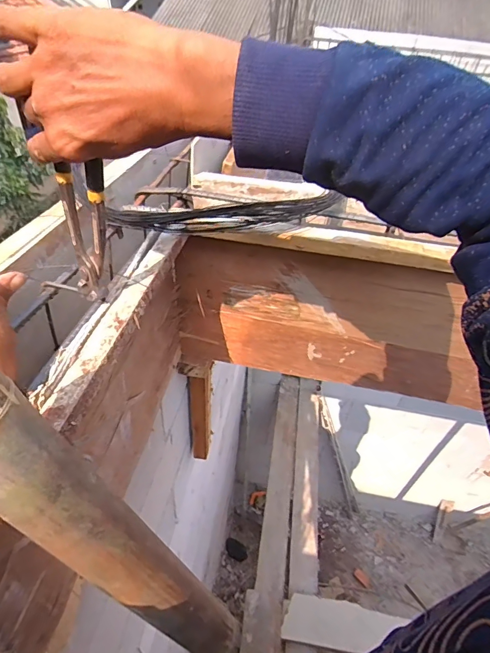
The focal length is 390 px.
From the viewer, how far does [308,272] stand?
1.855 ft

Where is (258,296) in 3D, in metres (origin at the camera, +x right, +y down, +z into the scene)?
(0.021, -0.047, 0.613)

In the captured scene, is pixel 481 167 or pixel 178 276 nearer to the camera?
pixel 481 167

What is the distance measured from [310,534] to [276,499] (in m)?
0.25

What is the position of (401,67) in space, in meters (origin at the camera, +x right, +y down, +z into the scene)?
(0.085, -0.141, 0.210)

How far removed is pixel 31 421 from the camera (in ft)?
0.72

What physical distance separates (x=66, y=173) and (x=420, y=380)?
0.62 m

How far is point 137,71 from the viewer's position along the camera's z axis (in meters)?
0.23

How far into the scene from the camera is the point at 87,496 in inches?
9.88

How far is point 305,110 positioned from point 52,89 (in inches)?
6.14

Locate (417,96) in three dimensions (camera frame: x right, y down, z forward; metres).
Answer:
(0.093, -0.125, 0.209)

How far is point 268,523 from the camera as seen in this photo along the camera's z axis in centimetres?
210.3

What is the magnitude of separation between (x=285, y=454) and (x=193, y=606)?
211.0 centimetres

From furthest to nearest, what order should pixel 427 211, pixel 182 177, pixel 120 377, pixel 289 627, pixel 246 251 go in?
1. pixel 289 627
2. pixel 182 177
3. pixel 246 251
4. pixel 120 377
5. pixel 427 211

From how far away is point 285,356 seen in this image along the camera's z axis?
692 millimetres

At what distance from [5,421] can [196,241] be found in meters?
0.40

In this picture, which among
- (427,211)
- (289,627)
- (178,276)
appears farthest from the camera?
(289,627)

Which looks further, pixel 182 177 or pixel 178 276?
pixel 182 177

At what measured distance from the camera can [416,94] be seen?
0.685 feet

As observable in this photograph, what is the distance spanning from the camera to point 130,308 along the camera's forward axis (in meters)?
0.39

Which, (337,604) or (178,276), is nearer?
(178,276)

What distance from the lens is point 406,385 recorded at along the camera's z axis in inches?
27.16

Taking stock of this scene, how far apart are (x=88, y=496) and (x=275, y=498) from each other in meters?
2.09
